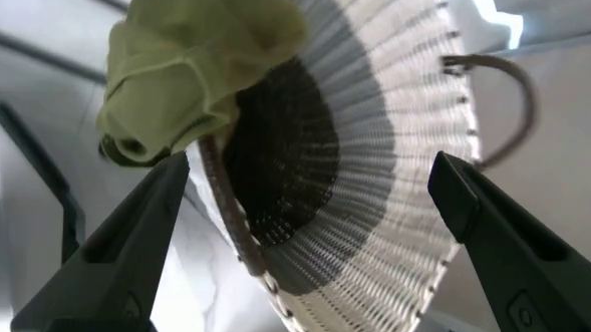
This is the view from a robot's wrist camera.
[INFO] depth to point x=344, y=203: 61.2 cm.
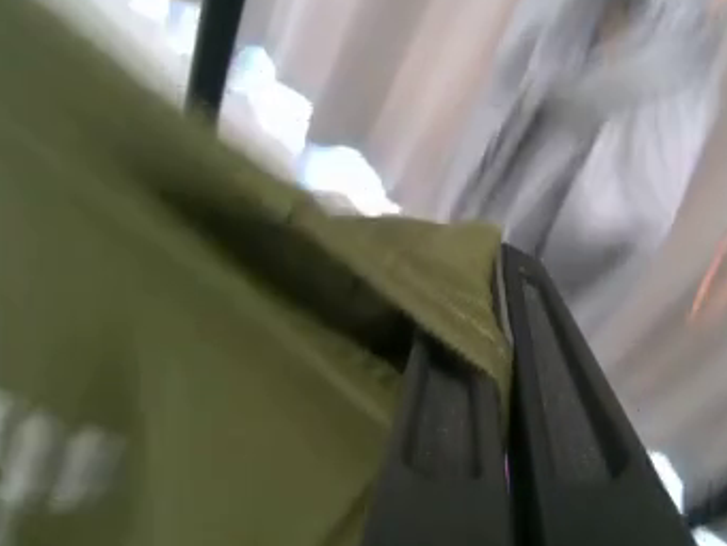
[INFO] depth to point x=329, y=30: 153.1 cm.
